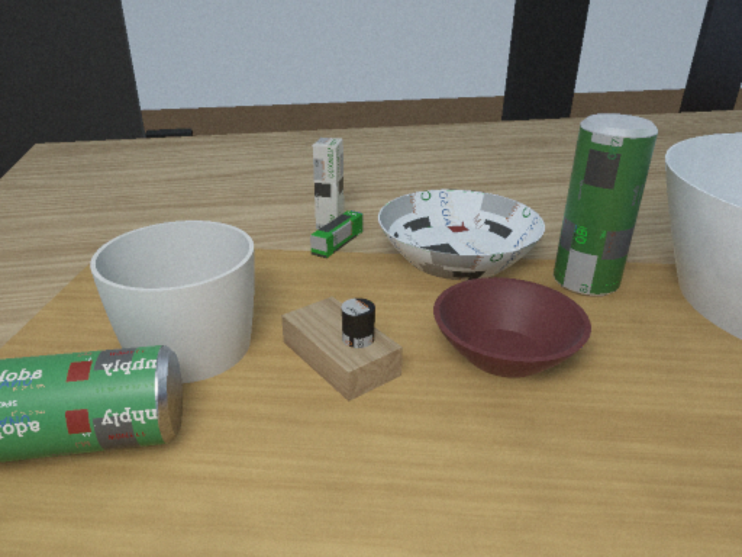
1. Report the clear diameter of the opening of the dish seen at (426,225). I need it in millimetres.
141 millimetres.
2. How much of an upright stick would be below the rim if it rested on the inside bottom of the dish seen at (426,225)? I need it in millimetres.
29 millimetres.
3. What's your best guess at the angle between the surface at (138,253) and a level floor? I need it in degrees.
85°.
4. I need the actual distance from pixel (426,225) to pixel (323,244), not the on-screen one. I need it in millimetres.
109 millimetres.
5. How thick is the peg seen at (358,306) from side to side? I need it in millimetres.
21 millimetres.
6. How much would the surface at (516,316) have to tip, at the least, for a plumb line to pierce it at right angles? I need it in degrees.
49°.
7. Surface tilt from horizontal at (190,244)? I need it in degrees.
85°.
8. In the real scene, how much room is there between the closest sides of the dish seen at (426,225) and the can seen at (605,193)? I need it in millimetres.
14 millimetres.
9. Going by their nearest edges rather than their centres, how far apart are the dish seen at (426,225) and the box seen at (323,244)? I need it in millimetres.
31 millimetres.
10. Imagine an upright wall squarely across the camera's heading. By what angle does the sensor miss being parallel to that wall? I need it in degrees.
29°.
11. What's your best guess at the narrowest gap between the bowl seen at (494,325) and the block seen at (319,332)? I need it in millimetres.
27 millimetres.
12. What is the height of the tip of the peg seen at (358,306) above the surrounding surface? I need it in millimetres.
24 millimetres.
